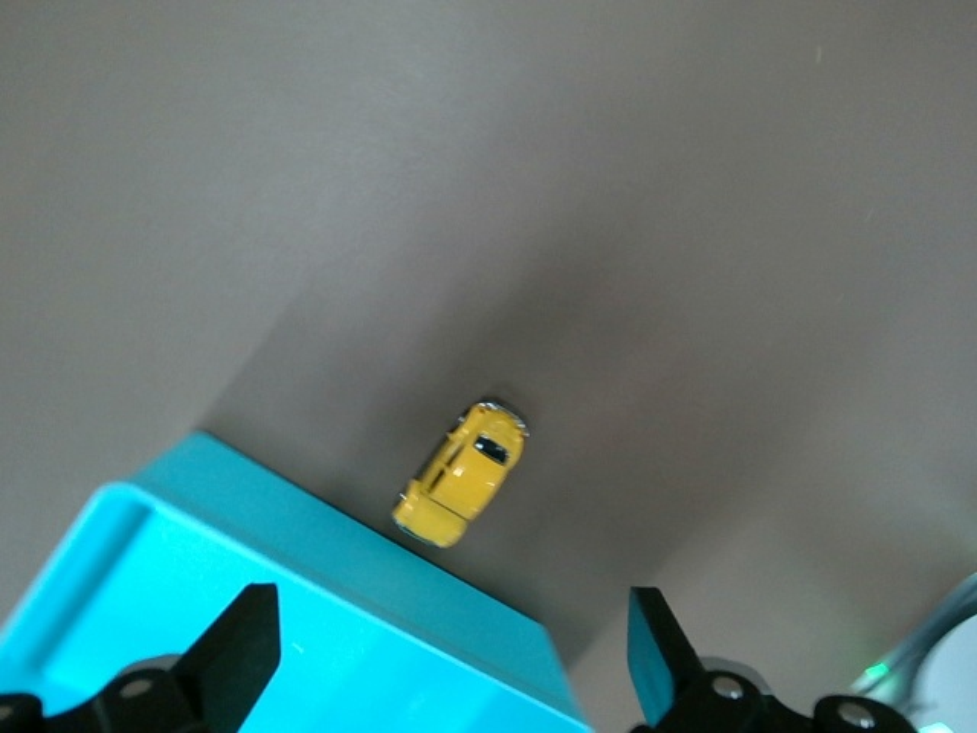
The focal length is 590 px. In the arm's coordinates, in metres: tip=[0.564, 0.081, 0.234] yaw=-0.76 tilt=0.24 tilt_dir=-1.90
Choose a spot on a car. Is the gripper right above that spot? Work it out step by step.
Car: pixel (461, 472)
Going straight down, the gripper lands at: (439, 360)
Gap right in the image: about 0.010 m
Gap up in the image: about -0.067 m
Image right, in the arm's axes = (cos(yaw), sin(yaw)) = (cos(-0.76), sin(-0.76)) = (0.725, -0.689)
Image up, in the arm's axes = (-sin(yaw), cos(yaw)) = (0.689, 0.725)
Move = gap right * image right + gap up * image up = 0.010 * (0.725, -0.689) + (-0.067) * (0.689, 0.725) = (-0.039, -0.055) m
Goal = tip + move = (0.564, 0.081) + (-0.039, -0.055) = (0.525, 0.026) m
Length of the move = sqrt((-0.039)^2 + (-0.055)^2) = 0.067 m
Lined up (within 0.02 m)? 0.067 >= 0.02, so no
